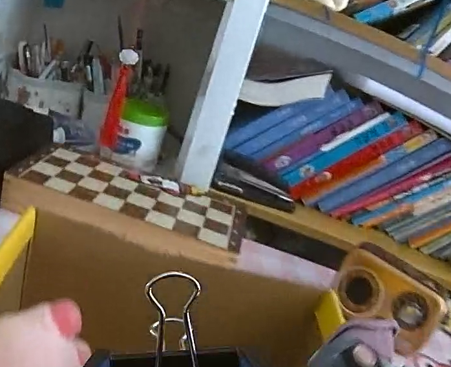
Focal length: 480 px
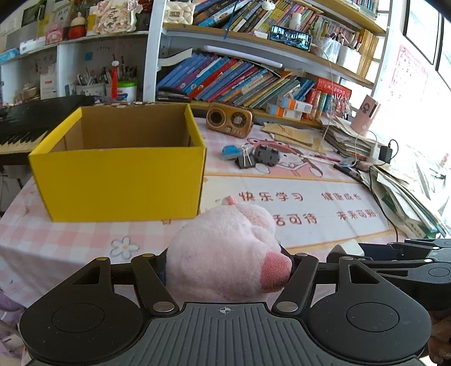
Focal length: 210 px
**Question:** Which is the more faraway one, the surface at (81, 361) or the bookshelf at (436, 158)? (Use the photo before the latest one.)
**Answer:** The bookshelf at (436, 158) is deeper.

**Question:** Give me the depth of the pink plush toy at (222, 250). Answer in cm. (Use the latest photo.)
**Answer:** Close to 10 centimetres.

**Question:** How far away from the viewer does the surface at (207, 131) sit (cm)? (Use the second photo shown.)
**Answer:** Looks like 61 centimetres.

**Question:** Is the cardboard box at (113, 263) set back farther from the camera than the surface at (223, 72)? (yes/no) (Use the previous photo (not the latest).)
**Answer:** No

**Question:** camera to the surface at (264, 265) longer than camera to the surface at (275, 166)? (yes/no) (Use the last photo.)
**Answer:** No

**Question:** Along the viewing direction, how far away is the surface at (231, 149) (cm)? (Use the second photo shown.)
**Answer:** The depth is 47 centimetres.

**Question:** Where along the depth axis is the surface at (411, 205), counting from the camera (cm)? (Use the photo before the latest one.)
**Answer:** The depth is 73 centimetres.

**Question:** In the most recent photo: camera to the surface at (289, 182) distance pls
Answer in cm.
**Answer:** Its depth is about 45 centimetres.

